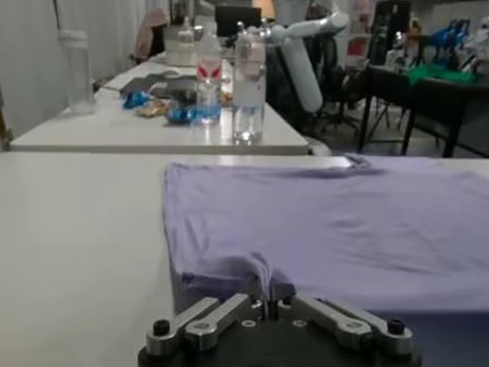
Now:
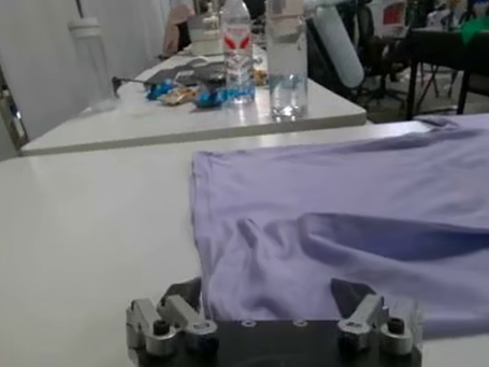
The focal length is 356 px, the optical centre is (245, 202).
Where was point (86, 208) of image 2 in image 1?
[78, 201]
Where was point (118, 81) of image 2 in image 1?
[97, 87]
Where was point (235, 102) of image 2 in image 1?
[203, 122]
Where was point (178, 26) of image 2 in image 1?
[153, 29]
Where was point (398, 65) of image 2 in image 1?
[355, 95]
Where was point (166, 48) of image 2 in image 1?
[138, 49]
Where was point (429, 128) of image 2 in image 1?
[349, 164]
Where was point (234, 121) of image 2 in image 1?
[201, 139]
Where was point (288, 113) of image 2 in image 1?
[246, 138]
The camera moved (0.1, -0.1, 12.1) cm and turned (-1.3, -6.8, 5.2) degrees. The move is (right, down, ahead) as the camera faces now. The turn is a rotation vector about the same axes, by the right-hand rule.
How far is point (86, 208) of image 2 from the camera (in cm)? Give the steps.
Same point in image 1: (78, 201)
Lens distortion: small
Without the rotation = (78, 201) rotated by (1.3, 6.8, -5.2) degrees = (127, 206)
Disparity in x = 127 - 86 = 41 px
Pixels from centre = 127 - 245 = -118 px
Depth = (focal length * move right - pixels from centre * move ahead) / disparity = (356 * 0.1 - (-118) * 12.1) / 41 = (35.6 - (-1427.8)) / 41 = 1463.4 / 41 = 35.7 cm
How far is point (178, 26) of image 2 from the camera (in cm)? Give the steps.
Same point in image 1: (153, 29)
Lens distortion: small
Without the rotation = (153, 29) rotated by (1.3, 6.8, -5.2) degrees = (181, 31)
Disparity in y = 31 - 26 = 5 px, too small to triangulate
Depth ~ 450.3 cm
